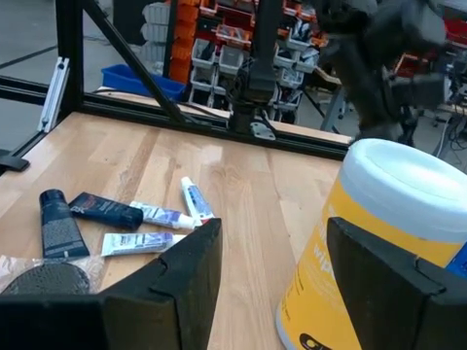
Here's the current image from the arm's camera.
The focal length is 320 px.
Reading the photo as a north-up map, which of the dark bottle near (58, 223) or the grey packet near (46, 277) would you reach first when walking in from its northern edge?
The dark bottle
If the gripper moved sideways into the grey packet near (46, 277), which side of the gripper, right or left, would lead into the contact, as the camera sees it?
Left
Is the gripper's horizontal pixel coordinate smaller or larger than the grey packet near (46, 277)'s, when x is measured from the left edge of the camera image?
Larger
